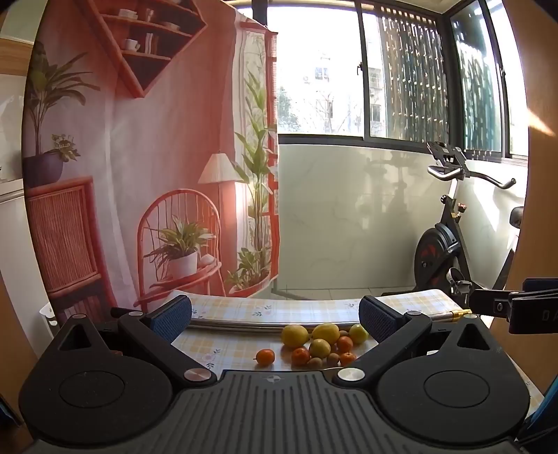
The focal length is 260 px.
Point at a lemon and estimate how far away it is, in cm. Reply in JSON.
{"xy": [295, 336], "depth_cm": 54.0}
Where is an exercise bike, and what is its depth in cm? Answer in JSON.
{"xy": [440, 265], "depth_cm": 123.1}
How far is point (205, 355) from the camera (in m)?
0.53
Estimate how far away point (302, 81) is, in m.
1.51
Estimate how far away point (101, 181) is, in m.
0.62
